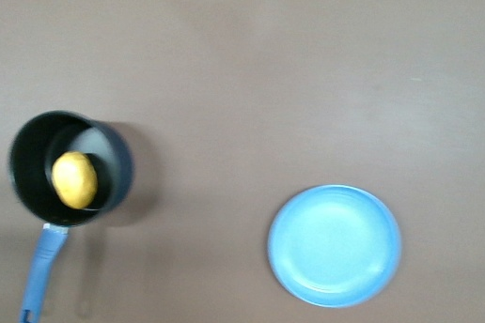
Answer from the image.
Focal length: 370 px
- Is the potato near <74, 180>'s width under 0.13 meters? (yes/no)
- Yes.
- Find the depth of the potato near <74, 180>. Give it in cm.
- The depth is 56.5 centimeters.
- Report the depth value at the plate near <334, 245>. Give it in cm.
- Roughly 58.2 centimeters.
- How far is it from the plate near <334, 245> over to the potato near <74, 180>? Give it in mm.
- About 421 millimeters, straight-line.
